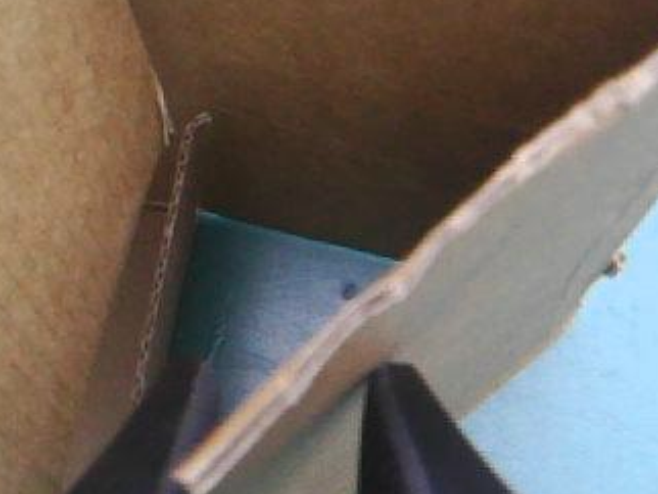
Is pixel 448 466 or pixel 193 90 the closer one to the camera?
pixel 448 466

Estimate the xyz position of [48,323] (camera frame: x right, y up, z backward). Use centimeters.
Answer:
(-4.0, -1.1, -14.5)

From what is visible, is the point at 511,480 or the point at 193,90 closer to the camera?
the point at 193,90

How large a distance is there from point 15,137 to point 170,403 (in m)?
0.044

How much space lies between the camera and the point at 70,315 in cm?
15.5

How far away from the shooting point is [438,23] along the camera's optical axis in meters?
0.156

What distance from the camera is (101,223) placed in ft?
0.541

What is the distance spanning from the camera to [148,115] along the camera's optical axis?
185 mm

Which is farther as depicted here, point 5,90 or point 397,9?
point 397,9

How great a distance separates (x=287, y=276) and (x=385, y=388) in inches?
6.41

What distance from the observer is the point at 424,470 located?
95 mm

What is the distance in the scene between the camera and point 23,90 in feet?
0.419

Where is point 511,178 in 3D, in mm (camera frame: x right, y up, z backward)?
(18, 7, -99)

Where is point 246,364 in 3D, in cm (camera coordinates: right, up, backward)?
(-2.2, -3.1, -26.7)

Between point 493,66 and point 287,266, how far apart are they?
0.398 feet

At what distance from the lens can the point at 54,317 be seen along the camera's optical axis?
0.485ft

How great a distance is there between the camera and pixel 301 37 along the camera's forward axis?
0.560 ft

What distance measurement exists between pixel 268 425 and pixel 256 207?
16.2 cm

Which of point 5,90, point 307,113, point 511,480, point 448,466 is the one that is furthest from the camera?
point 511,480

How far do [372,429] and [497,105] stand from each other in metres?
0.083

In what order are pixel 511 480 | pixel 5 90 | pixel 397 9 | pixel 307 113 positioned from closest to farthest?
pixel 5 90, pixel 397 9, pixel 307 113, pixel 511 480

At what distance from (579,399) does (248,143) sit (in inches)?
4.39

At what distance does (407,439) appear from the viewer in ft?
0.328
